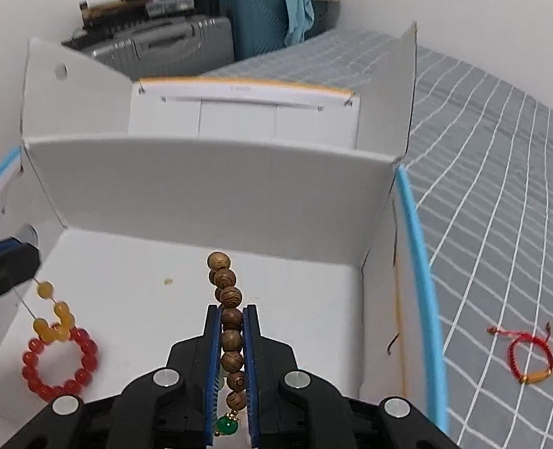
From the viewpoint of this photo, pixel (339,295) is 0.277 m away.
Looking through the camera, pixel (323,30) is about 1.123 m away.
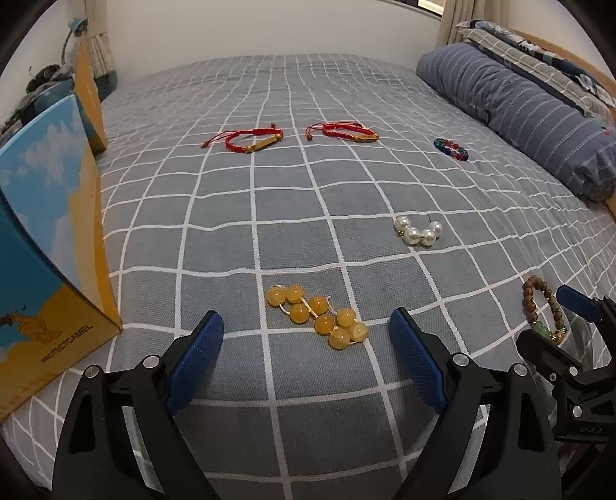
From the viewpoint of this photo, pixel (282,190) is 0.179 m away.
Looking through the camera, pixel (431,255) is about 0.144 m away.
